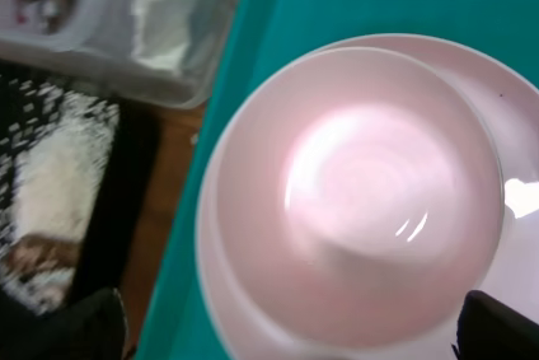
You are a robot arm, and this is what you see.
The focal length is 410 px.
Do you know how far the fingertips are from the small pale pink round bowl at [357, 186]?
(A) 0.084 metres (B) 0.120 metres (C) 0.171 metres (D) 0.243 metres
B
